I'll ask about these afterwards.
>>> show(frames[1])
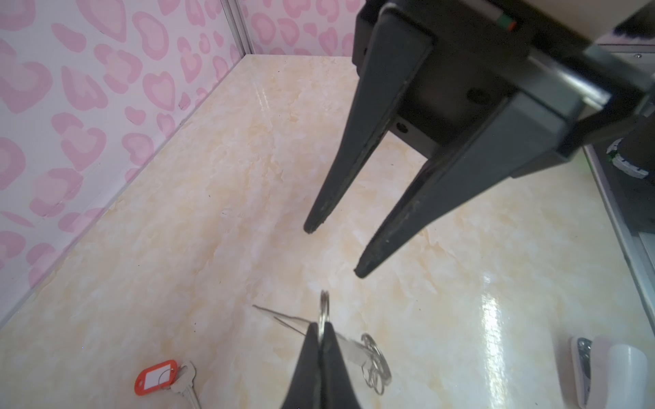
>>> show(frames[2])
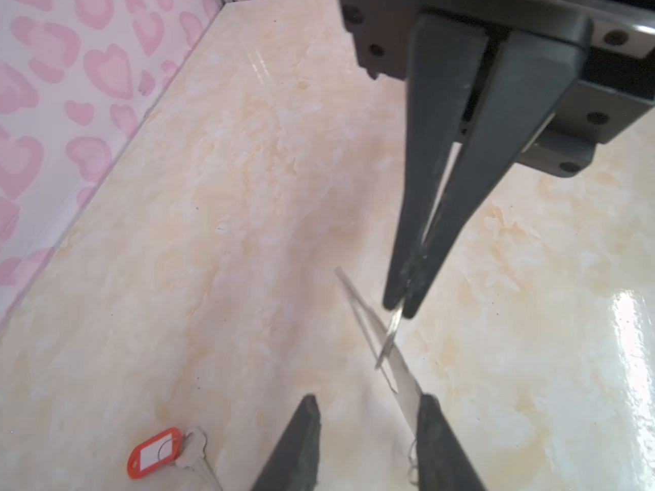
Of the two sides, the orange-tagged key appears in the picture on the left.
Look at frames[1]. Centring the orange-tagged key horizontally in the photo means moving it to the right.
